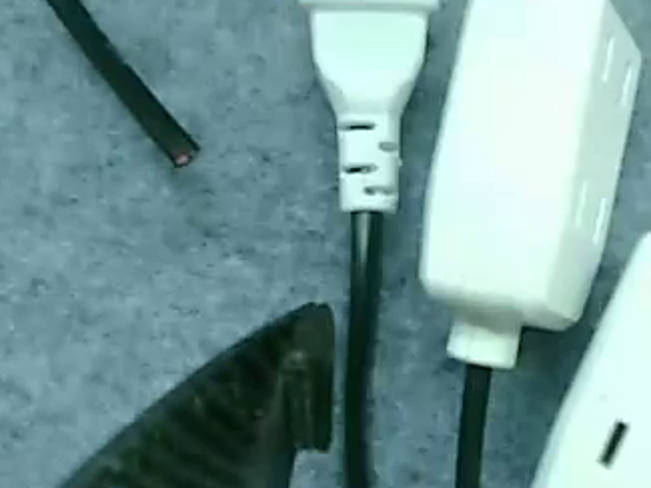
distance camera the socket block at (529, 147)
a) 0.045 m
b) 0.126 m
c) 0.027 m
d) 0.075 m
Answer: b)
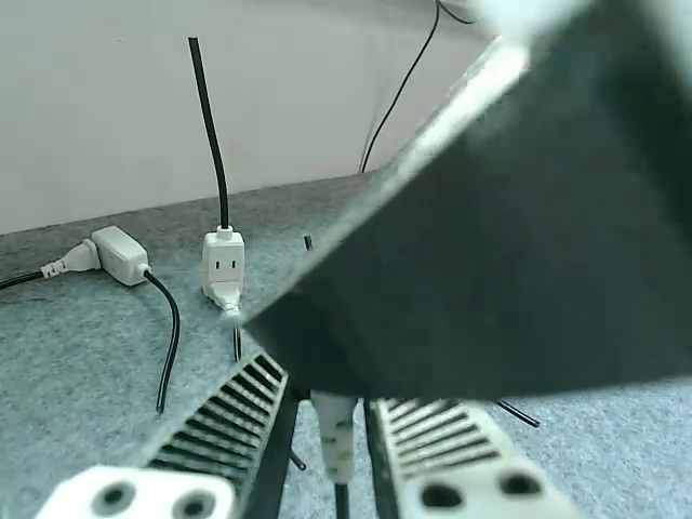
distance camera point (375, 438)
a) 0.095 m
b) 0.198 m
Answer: a)
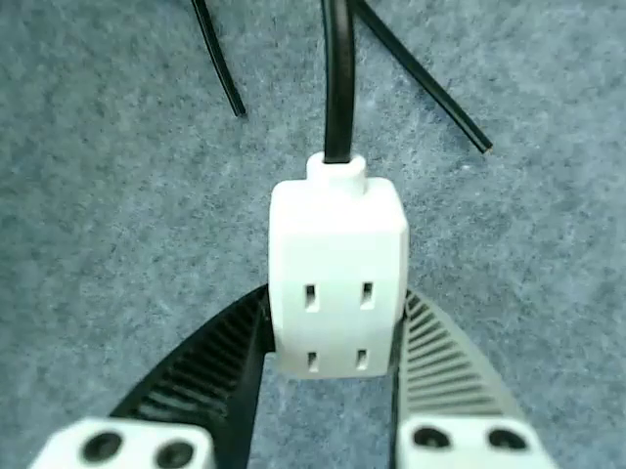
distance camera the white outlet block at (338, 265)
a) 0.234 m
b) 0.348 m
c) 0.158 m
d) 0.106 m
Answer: d)
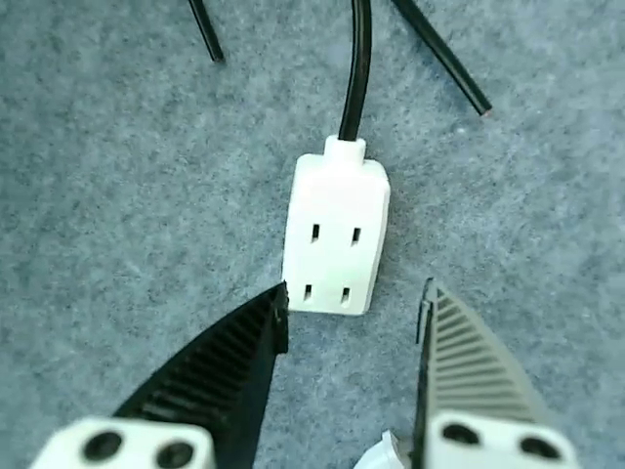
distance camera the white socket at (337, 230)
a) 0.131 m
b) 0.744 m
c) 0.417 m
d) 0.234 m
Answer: a)
